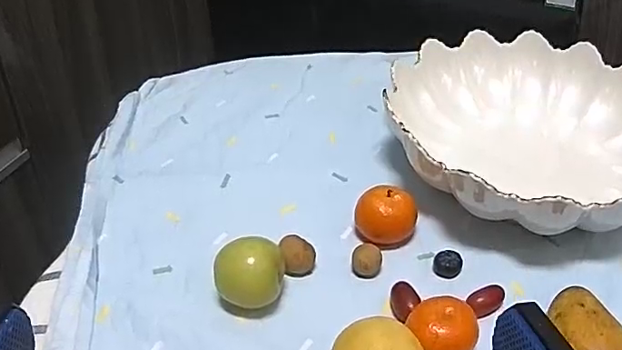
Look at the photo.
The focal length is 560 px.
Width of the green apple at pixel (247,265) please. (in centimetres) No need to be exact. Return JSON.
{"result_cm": 4}
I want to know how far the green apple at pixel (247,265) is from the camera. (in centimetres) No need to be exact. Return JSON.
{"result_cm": 34}
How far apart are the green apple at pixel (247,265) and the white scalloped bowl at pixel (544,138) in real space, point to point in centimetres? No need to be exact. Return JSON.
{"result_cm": 33}
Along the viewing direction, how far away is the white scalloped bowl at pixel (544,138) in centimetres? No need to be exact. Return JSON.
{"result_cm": 49}
